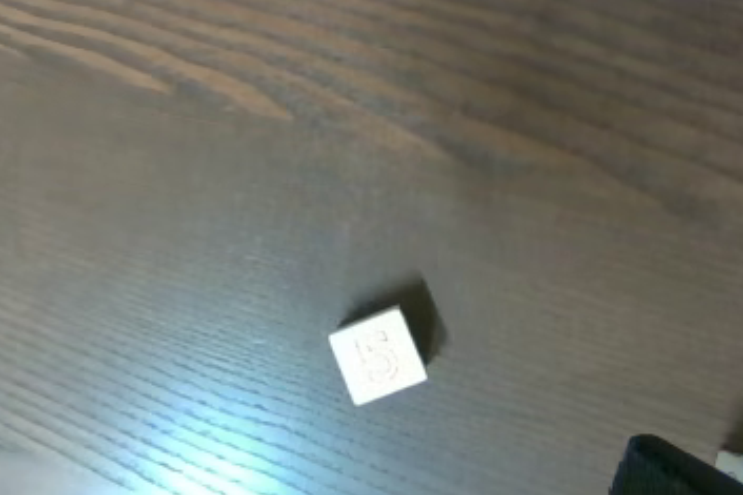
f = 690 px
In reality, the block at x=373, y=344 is 1.2 in wide.
